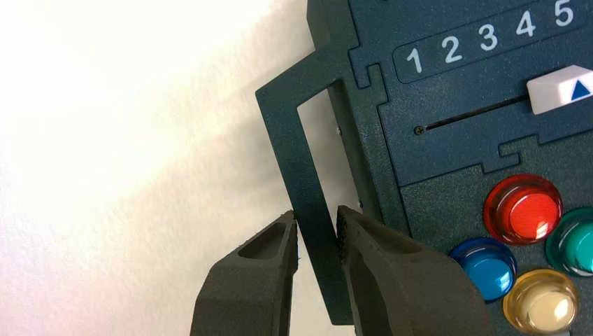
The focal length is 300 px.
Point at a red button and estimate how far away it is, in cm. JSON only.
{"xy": [524, 202], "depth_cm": 12.3}
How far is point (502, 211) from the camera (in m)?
0.13
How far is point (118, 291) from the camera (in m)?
0.24
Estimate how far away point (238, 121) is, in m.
0.21
